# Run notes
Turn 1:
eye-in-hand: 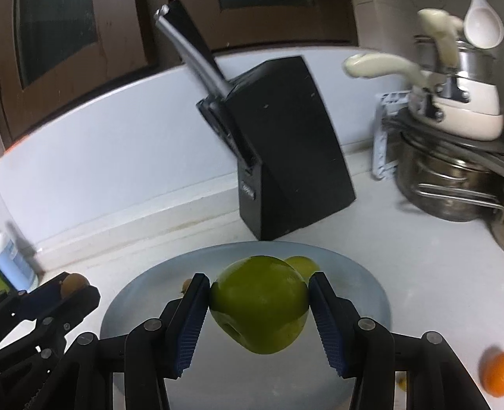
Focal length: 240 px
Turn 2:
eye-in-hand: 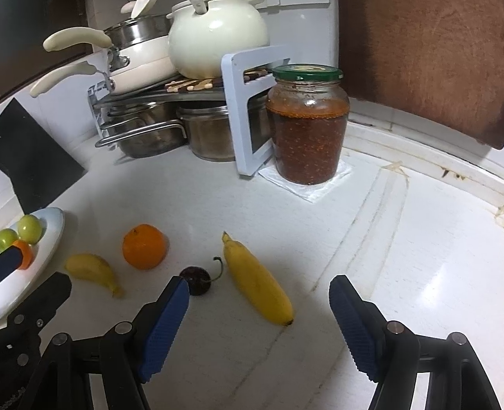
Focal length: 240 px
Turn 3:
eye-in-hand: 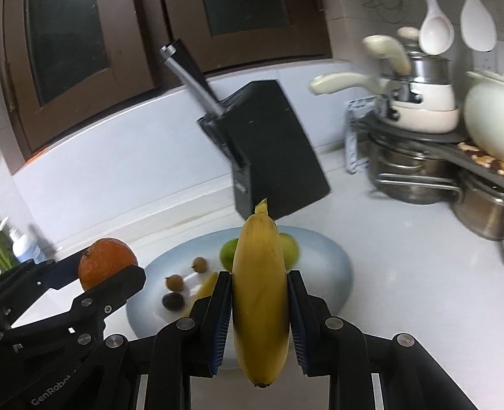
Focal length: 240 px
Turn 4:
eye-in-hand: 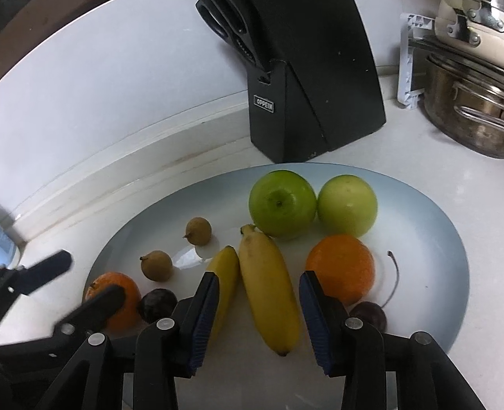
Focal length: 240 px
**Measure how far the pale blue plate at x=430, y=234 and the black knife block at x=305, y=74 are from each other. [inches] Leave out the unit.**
6.9

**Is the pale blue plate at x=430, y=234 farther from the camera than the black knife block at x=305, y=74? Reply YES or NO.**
NO

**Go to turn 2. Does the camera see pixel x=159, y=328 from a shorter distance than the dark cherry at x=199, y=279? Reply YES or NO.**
YES

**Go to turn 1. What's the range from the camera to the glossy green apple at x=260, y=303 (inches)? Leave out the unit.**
3.8

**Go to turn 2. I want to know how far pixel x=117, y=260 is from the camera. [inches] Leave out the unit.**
9.6

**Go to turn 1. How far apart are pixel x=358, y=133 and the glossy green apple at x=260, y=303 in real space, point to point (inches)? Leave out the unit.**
16.8

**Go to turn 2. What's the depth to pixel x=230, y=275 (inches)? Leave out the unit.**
8.7

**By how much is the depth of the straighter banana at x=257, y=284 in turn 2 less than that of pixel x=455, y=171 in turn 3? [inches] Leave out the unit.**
4.7

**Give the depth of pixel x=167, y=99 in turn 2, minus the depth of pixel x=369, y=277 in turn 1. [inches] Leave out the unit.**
3.4

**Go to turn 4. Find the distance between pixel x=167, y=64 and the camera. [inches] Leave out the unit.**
9.7

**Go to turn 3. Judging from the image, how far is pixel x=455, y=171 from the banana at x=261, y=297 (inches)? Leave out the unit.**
16.2

